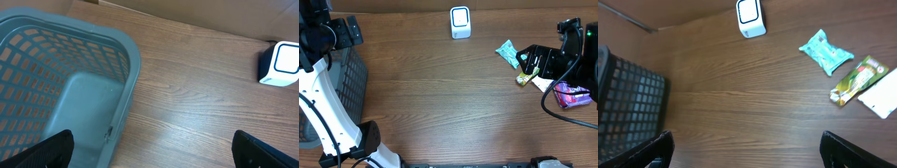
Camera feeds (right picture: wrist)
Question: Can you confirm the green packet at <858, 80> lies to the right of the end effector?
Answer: Yes.

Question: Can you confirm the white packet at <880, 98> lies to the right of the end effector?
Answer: Yes.

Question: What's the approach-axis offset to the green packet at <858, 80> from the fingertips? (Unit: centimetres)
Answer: Roughly 26.2 centimetres.

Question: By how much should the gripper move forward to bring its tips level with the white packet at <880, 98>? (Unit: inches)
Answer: Roughly 9.5 inches.

